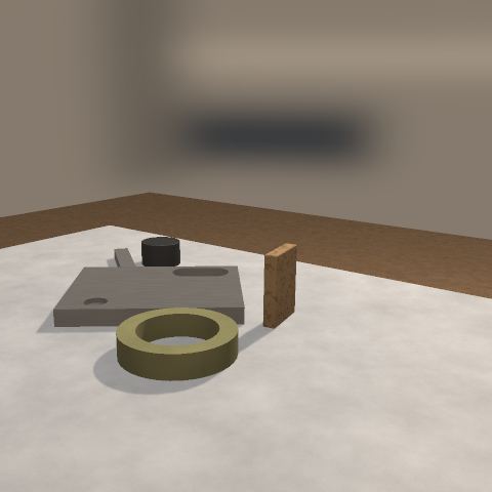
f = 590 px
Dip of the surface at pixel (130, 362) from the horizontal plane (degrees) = 90 deg
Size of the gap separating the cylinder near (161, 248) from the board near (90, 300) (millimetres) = 55 mm
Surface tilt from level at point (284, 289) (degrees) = 90 deg
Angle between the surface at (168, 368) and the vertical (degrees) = 0 deg
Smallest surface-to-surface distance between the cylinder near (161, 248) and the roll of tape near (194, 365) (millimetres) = 222 mm
